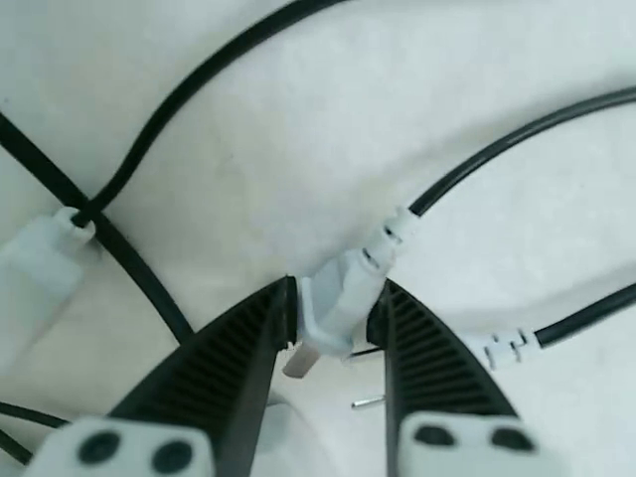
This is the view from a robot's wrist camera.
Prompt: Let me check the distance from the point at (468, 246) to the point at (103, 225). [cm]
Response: 9.9

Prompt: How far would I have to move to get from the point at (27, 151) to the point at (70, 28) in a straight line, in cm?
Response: 3.3

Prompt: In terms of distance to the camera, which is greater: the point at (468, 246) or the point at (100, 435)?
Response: point at (468, 246)

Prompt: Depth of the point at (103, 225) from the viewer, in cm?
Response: 12.1

